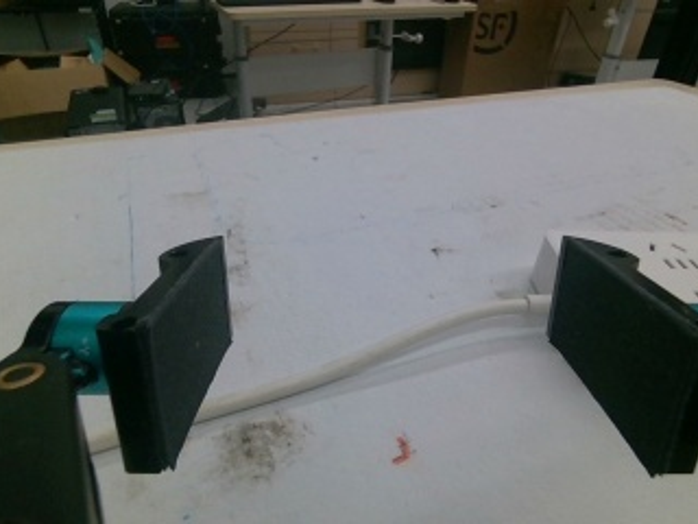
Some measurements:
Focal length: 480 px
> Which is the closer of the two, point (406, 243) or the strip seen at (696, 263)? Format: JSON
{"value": "strip seen at (696, 263)"}
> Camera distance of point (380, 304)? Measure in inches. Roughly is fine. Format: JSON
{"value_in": 10}
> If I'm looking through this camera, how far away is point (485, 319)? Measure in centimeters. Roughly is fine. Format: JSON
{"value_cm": 24}
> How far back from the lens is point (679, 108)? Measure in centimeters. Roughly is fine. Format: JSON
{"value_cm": 54}
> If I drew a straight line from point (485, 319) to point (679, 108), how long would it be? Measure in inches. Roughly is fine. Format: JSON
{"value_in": 19}
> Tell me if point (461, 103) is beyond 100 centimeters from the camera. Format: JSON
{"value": false}
